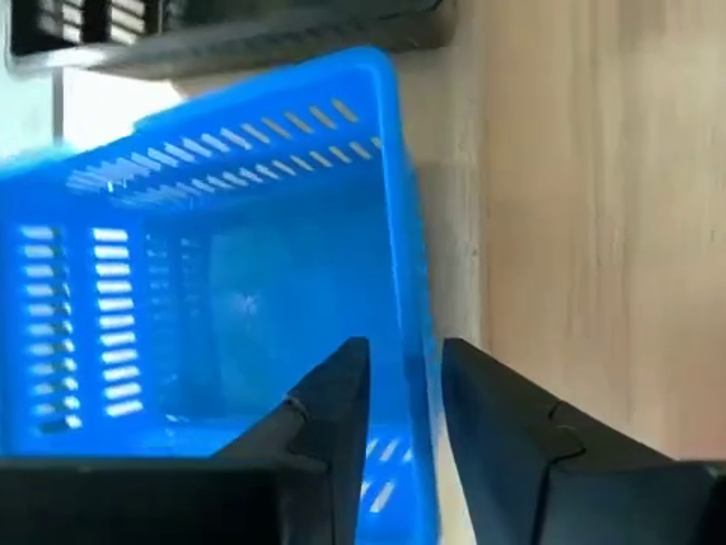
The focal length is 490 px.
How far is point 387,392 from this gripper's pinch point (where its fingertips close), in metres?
0.08

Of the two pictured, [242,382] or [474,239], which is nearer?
[474,239]

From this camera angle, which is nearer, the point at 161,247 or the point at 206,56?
the point at 206,56

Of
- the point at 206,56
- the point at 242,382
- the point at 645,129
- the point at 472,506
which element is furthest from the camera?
the point at 242,382

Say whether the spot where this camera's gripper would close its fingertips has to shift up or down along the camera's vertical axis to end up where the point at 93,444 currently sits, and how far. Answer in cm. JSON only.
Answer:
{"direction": "down", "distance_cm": 5.1}

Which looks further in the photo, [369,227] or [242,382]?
[242,382]

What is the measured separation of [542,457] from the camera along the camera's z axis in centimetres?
6.0

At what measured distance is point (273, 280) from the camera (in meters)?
0.22

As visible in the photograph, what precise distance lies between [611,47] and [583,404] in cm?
13.5

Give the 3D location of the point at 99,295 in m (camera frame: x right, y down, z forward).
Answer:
(-0.111, 0.010, 0.207)

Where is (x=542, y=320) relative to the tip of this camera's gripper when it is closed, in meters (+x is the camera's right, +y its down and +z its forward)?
(0.059, -0.001, 0.083)

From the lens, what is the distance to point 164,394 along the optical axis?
0.23 metres

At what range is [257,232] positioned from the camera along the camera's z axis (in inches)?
8.67

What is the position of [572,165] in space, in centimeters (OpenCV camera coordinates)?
(8.1, -4.1, 18.7)

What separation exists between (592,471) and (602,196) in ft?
0.51

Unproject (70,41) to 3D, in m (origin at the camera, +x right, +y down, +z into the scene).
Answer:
(-0.116, -0.091, 0.194)

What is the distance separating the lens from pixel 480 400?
3.14 inches

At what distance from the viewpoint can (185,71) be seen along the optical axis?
0.745ft

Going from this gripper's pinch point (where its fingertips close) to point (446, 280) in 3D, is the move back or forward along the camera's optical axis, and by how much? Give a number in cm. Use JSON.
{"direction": "forward", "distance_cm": 9.4}

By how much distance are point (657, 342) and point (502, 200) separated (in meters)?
0.08

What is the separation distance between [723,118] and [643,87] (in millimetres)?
29

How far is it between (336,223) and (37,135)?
24.7 centimetres

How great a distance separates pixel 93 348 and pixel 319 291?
0.317 ft

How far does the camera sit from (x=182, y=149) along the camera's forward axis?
168mm

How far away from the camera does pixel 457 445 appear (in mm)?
92

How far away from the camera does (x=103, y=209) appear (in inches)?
8.19

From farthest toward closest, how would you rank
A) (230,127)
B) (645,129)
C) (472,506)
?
(645,129) > (230,127) > (472,506)
